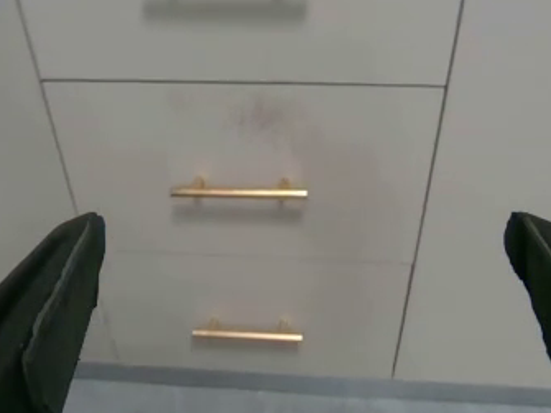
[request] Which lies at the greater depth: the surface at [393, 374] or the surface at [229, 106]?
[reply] surface at [393, 374]
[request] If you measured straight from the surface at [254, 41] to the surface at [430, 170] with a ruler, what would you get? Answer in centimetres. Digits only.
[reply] 22.4
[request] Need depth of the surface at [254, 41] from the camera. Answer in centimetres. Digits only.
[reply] 50.3
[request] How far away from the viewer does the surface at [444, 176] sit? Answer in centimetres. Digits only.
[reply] 57.0
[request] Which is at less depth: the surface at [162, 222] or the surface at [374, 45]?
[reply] surface at [374, 45]
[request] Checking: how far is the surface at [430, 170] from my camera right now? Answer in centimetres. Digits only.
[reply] 56.9
